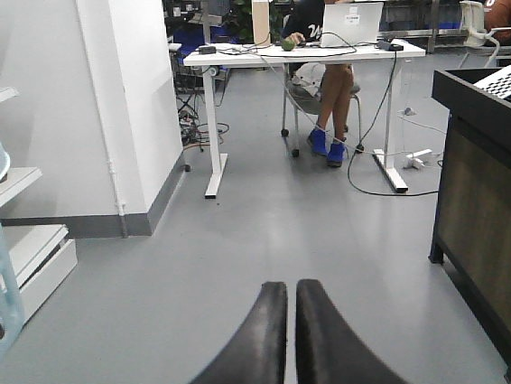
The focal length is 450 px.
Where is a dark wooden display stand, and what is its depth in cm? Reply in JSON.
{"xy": [510, 166], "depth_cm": 120.9}
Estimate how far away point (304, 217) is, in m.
2.25
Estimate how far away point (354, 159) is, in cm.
297.6
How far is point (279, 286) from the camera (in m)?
0.12
